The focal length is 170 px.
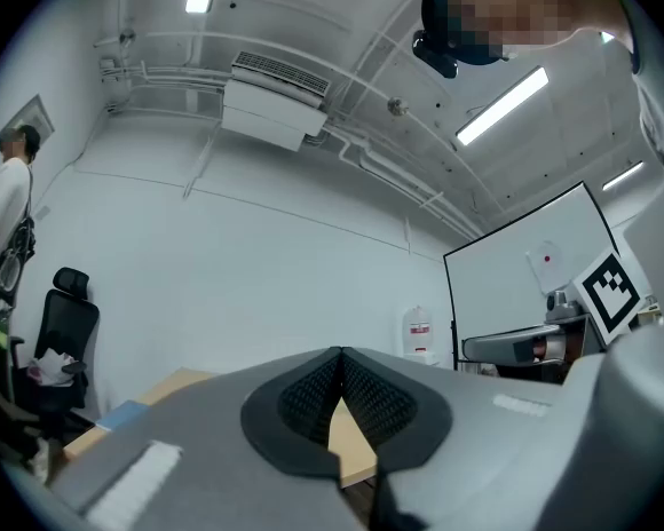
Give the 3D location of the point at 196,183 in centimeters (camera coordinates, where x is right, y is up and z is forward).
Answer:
(-112.7, 68.1, 114.7)

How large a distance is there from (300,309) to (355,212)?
1206 mm

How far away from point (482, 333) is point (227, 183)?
2275 millimetres

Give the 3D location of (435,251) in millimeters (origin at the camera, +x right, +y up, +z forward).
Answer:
(1625, 229, 2459)

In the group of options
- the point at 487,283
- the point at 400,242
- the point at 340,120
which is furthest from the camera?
the point at 400,242

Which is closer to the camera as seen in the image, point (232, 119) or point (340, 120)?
point (232, 119)

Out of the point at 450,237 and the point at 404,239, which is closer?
the point at 404,239

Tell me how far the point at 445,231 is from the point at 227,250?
343.1 centimetres

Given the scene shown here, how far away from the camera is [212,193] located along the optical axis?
1195 millimetres

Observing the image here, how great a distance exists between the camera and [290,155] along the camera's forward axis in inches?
66.55

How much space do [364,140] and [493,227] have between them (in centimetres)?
407.9

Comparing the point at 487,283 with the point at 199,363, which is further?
the point at 487,283

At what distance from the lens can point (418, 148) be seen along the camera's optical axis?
6.743 feet

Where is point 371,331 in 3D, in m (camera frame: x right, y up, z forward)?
(0.359, -0.603, 1.492)

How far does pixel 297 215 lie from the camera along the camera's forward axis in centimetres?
150.0

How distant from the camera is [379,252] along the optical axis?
72.50 inches

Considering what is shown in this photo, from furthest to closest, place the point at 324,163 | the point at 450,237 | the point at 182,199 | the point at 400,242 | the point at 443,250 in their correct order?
the point at 450,237
the point at 443,250
the point at 400,242
the point at 324,163
the point at 182,199

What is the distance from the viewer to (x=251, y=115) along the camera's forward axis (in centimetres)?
113.3

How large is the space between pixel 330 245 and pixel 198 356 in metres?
1.325

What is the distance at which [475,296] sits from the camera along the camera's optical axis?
1.001m

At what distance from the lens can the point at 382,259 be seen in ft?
6.017

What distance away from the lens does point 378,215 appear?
202.7 cm

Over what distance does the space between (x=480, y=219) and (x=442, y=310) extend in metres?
2.371
